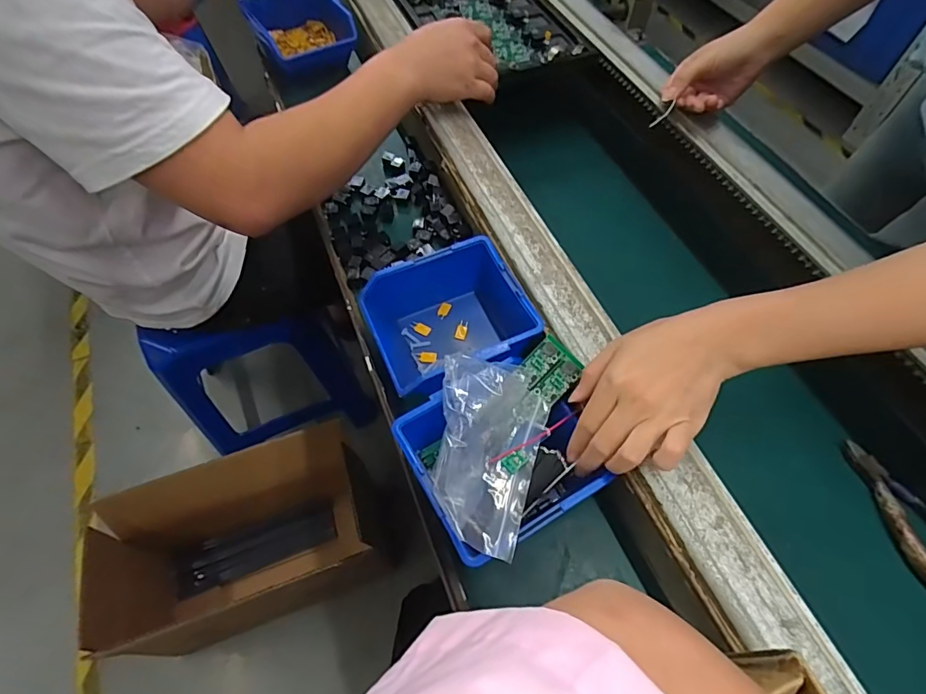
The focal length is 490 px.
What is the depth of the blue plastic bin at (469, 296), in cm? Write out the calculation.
Edge pixels: (375, 345), (519, 284)
Physical size ≈ 14.6 cm
Apparent size = √((519 − 375)² + (345 − 284)²) = 156 px
Depth = focal length × physical size / apparent size = 490 × 14.6 / 156 = 45.9 cm
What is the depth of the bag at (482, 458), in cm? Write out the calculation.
Edge pixels: (502, 363), (473, 548)
Physical size ≈ 13.6 cm
Apparent size = √((502 − 473)² + (548 − 363)²) = 187 px
Depth = focal length × physical size / apparent size = 490 × 13.6 / 187 = 35.6 cm
